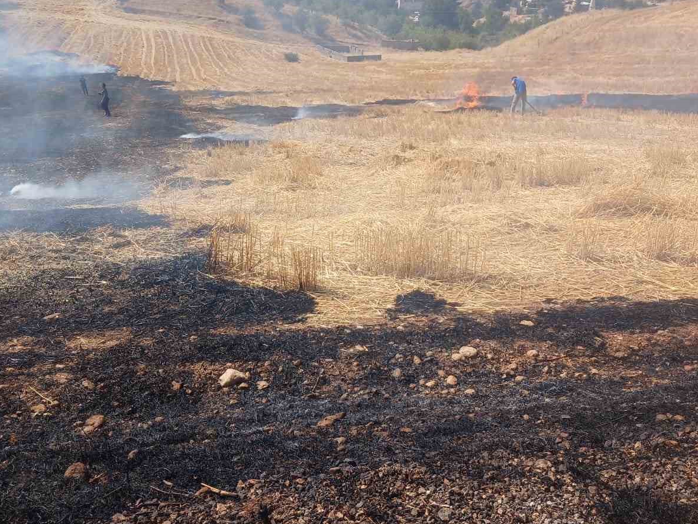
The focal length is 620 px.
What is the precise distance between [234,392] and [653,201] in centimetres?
684

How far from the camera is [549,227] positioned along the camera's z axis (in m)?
8.21

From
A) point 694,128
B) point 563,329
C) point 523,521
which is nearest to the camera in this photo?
point 523,521

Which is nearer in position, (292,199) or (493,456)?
(493,456)

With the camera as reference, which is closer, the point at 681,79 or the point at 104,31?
the point at 681,79

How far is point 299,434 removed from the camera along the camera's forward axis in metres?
3.98

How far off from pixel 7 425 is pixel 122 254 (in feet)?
11.5

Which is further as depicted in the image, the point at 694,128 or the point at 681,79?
the point at 681,79

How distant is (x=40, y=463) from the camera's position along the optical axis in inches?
146

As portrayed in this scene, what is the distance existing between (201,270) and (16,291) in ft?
6.14

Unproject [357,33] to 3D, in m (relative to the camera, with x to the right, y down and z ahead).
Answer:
(0.85, -22.84, 61.03)

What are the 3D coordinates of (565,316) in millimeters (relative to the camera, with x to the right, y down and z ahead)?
(1942, 484, 5638)

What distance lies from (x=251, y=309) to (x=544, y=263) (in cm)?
336

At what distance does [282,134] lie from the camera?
1635cm

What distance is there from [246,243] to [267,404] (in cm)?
342

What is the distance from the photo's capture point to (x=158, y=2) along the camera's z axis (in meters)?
53.5

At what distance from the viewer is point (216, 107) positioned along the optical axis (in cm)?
2166

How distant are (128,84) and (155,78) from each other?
2506 mm

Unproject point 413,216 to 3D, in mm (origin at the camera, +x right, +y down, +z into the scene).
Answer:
(917, -658, 8888)

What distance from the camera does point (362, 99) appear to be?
2420 cm

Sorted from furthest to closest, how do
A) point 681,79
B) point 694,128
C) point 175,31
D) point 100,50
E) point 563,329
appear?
point 175,31 → point 100,50 → point 681,79 → point 694,128 → point 563,329

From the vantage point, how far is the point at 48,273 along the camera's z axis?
671cm

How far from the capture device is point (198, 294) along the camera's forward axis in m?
6.18
